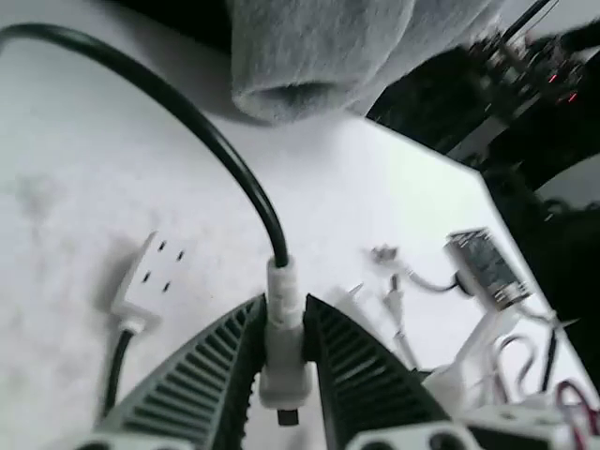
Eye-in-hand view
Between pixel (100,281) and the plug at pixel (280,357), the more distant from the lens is pixel (100,281).
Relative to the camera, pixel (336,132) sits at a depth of 51cm.
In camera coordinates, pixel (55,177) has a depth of 26cm.
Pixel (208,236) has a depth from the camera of 30cm.
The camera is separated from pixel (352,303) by 34cm.
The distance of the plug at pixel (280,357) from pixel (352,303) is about 23cm.
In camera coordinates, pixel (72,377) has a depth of 20cm.
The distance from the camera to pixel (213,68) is 43cm.
